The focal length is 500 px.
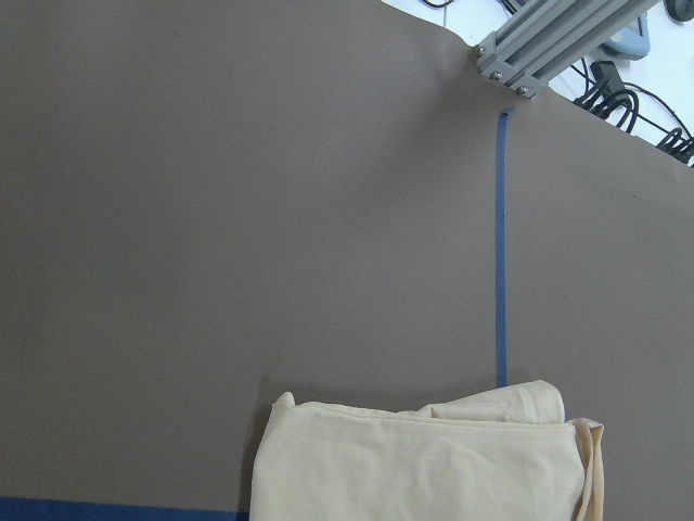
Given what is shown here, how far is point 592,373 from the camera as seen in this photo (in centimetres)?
42.0

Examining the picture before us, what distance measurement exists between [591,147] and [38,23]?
483 mm

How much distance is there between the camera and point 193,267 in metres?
0.292

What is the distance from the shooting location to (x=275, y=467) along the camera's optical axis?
0.901 feet

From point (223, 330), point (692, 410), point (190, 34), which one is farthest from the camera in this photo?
point (692, 410)

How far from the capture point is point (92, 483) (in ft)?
0.789

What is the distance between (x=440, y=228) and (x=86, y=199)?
24.3 centimetres

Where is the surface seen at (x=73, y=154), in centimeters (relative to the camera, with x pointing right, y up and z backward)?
(-15.2, 6.0, -28.0)

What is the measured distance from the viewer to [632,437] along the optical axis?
1.376ft

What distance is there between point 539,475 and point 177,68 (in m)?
0.372

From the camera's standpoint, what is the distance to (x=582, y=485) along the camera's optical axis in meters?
0.377

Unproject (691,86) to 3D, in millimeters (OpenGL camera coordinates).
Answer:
(609, 314, -888)

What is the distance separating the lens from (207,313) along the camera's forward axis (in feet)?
0.946

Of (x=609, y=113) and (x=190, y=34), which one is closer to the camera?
(x=190, y=34)

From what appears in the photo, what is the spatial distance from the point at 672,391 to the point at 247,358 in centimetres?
40.2

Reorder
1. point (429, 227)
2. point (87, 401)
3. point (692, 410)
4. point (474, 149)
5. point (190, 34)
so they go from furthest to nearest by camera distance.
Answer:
1. point (692, 410)
2. point (474, 149)
3. point (429, 227)
4. point (190, 34)
5. point (87, 401)

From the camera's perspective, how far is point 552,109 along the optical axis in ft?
1.638

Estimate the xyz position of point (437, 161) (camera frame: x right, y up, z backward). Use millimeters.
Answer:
(73, 83, -408)

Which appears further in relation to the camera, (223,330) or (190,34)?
(190,34)

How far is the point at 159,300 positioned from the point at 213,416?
7.0cm

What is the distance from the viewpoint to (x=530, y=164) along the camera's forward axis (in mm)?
461

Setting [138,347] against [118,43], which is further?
[118,43]

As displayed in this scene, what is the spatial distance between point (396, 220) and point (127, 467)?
231 mm
